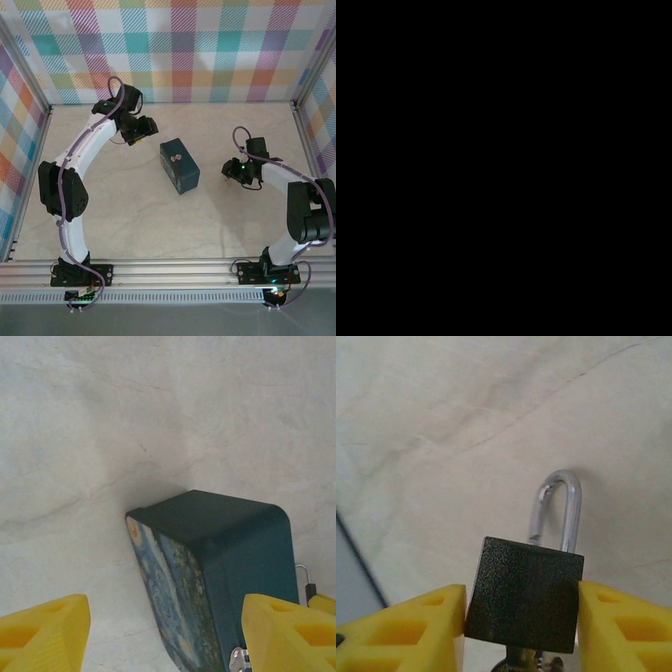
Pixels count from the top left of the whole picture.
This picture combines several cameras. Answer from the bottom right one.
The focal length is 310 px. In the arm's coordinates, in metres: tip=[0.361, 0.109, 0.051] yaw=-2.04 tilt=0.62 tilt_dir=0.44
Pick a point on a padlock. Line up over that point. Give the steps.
Padlock: at (531, 576)
Spot straight below the gripper: (520, 600)
Offset right in the picture ≈ 0.005 m
Offset up in the picture ≈ 0.008 m
Picture right, in the arm's axes = (cos(yaw), sin(yaw)) = (cos(-2.04), sin(-2.04)) = (-0.452, -0.892)
Picture up, in the arm's axes = (-sin(yaw), cos(yaw)) = (0.892, -0.452)
Move = offset right × picture right + offset up × picture up = 0.005 × (-0.452, -0.892) + 0.008 × (0.892, -0.452) = (0.005, -0.008) m
Goal = tip + move = (0.361, 0.109) + (0.005, -0.008) = (0.366, 0.101) m
Distance to move = √(0.005² + (-0.008)²) = 0.009 m
Already lined up (within 0.02 m)? 0.009 < 0.02, so yes
